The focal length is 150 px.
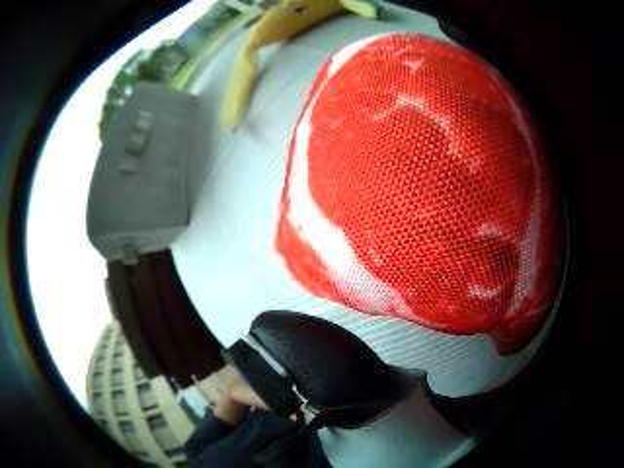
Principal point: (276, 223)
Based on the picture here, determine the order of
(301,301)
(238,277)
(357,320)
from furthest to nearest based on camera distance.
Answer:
(238,277) > (301,301) > (357,320)

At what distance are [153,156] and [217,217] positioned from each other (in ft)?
0.498

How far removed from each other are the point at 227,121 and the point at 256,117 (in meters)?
0.044

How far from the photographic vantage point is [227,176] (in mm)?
132

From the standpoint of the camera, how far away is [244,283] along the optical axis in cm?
12.2

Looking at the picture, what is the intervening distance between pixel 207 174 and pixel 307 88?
0.132 meters

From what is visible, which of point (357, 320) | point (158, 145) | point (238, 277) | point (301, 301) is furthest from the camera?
point (158, 145)

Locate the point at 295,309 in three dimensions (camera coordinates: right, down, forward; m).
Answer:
(0.012, 0.056, 0.091)

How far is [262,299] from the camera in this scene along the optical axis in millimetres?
110

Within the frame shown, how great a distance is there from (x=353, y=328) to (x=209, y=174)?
18.4cm

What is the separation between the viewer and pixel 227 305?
0.478 ft

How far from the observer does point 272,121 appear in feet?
0.320

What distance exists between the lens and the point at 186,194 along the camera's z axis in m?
0.201

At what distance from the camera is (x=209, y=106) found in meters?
0.174

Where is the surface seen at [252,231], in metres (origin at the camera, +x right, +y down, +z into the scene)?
(-0.018, 0.005, 0.112)

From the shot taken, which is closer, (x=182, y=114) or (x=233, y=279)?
(x=233, y=279)

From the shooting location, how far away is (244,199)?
0.382ft

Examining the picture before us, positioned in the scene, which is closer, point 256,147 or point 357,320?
point 357,320

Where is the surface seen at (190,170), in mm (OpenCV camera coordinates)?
(-128, -79, 196)

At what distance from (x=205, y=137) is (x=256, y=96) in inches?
3.79

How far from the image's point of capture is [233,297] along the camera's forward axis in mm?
136
